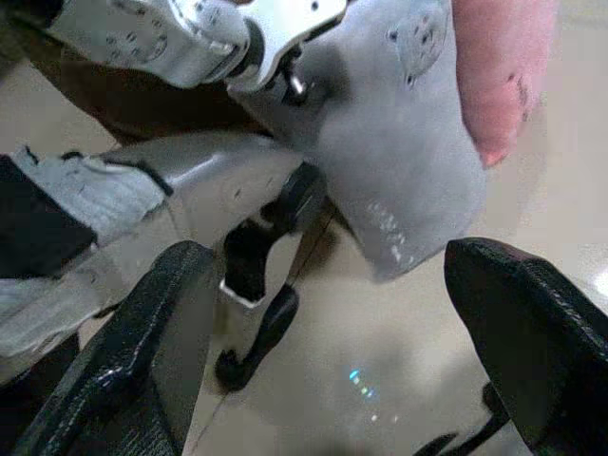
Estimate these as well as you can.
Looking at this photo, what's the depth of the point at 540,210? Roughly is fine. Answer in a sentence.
The distance between the camera and the point at 540,210 comes out to 24in.
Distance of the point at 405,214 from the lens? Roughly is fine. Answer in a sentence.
From the look of it, the point at 405,214 is 21in from the camera.
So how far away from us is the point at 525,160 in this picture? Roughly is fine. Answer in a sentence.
From the viewpoint of this photo, the point at 525,160 is 26in away.
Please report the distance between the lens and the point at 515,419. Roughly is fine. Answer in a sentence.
The camera sees the point at 515,419 at a depth of 3in.
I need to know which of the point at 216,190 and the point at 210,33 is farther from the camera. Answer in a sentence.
In terms of distance to the camera, between the point at 216,190 and the point at 210,33 the larger belongs to the point at 216,190.
